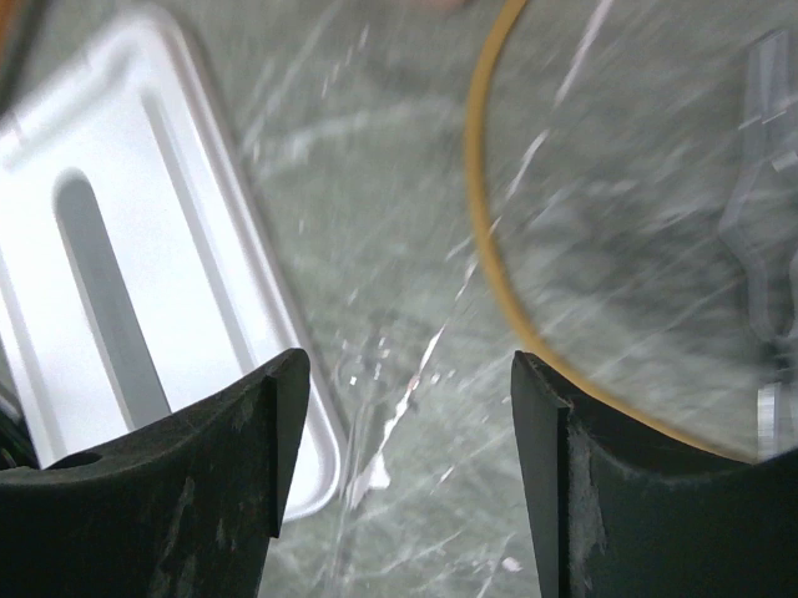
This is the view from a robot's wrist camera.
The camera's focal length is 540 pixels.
Q1. How far are the pincers' tips from the tan rubber hose in centimeters?
A1. 10.4 centimetres

